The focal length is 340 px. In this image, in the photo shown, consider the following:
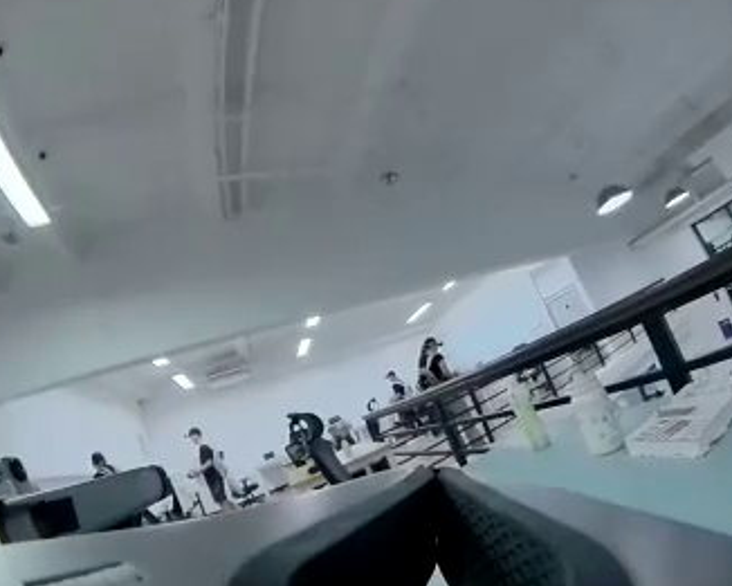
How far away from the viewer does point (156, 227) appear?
3.340m

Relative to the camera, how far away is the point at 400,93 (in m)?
2.973

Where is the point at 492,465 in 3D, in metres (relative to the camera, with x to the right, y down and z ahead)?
(0.351, 0.506, 0.869)

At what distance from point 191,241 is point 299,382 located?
346.3 cm

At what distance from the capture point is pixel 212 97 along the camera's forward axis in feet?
7.512

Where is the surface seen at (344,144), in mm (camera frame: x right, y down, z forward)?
(-258, -1545, 3440)

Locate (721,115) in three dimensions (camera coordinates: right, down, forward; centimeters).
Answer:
(564.3, -304.4, 329.1)

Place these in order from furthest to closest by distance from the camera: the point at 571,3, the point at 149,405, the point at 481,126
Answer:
the point at 149,405 → the point at 481,126 → the point at 571,3

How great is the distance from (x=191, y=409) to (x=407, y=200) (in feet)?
16.445

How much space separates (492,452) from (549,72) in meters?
3.853

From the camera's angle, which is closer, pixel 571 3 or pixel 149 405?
pixel 571 3

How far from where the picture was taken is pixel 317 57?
2.431m

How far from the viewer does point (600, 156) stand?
4.389m

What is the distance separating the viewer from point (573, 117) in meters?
3.634

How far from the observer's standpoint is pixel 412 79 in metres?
2.848

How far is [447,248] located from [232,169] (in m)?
2.669

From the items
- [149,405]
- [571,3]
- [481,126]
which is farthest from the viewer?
[149,405]

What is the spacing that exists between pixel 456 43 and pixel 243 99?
1.868 meters

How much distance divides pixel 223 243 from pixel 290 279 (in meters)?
0.793

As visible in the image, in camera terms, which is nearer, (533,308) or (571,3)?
(571,3)

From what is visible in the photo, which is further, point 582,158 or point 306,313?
point 582,158

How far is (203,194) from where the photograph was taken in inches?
127.21

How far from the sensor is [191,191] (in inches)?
124.65
